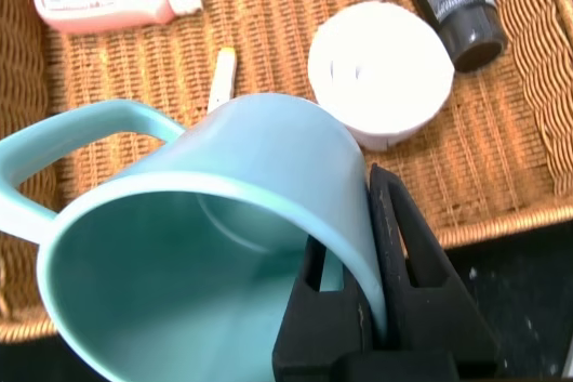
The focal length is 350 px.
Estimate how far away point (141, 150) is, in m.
0.273
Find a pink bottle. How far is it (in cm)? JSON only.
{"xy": [80, 16], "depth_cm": 26.2}
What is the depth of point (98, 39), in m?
0.284
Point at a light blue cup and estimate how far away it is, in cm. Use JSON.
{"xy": [173, 247], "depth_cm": 12.8}
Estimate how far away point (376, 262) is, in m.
0.083
